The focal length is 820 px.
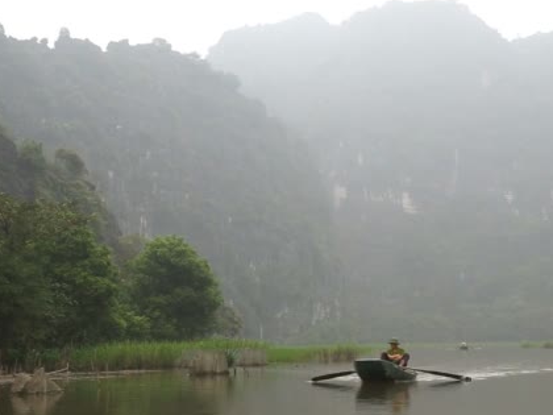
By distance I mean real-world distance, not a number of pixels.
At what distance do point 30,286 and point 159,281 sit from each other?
23.2 m

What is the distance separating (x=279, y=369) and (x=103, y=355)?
9695 millimetres

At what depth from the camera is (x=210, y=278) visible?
59554mm

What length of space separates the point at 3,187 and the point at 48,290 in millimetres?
39033

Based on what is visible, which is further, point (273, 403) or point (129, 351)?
point (129, 351)

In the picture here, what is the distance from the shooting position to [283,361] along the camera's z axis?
5161 centimetres

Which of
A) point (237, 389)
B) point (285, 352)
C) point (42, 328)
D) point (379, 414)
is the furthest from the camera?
point (285, 352)

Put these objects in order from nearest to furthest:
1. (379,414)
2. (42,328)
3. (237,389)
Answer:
(379,414) < (237,389) < (42,328)

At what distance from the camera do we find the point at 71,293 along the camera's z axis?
4292 centimetres

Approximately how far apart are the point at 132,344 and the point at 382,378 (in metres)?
15.9

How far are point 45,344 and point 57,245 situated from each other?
17.0 ft

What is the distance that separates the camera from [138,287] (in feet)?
191

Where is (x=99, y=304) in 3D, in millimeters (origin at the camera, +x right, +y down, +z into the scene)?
(-9314, 5130, 43654)

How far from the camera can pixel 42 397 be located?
2518 centimetres

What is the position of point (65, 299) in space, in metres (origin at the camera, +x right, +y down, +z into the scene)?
(-10.64, 4.65, 41.86)

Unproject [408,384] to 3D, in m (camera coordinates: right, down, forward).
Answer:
(4.91, 6.55, 30.35)

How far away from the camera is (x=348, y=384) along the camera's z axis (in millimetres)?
30638

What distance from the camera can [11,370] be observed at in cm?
3599

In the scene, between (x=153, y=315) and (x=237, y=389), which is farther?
(x=153, y=315)

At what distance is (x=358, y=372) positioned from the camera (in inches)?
1196

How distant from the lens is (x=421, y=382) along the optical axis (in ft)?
103

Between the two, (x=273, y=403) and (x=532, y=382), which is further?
(x=532, y=382)

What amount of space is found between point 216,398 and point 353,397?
13.4ft
